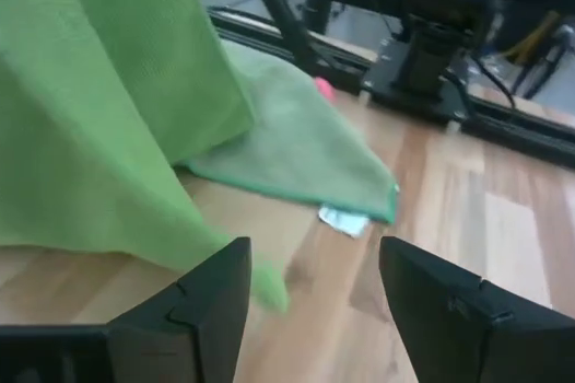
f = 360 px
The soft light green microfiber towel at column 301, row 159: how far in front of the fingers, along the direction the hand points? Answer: 19.8cm
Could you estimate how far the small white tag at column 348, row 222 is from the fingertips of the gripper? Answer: 16.7cm
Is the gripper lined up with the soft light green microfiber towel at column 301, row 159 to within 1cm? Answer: no
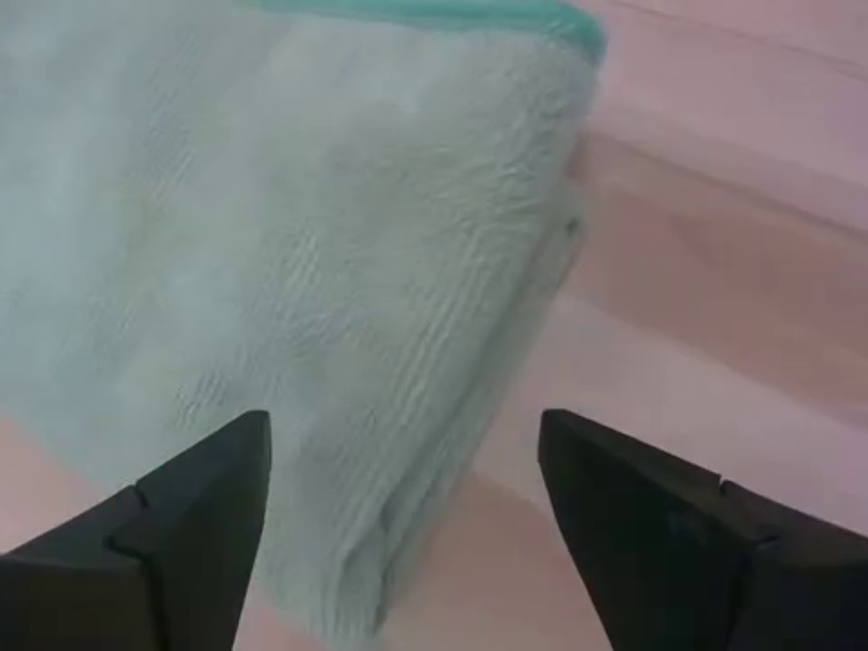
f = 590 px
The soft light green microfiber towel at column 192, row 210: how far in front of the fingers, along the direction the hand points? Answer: 6.6cm
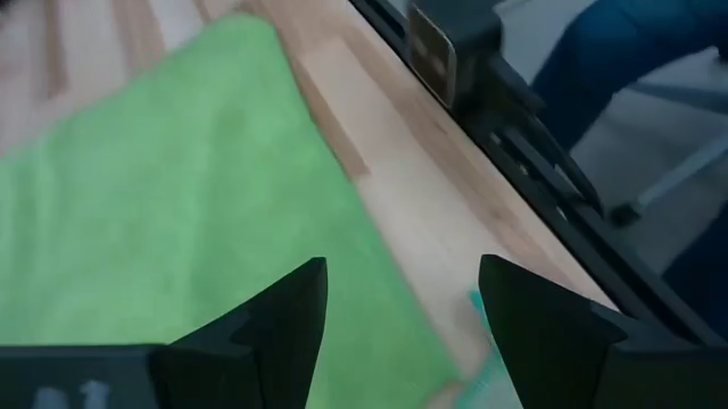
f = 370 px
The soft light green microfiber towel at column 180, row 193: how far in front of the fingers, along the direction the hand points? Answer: 12.2cm
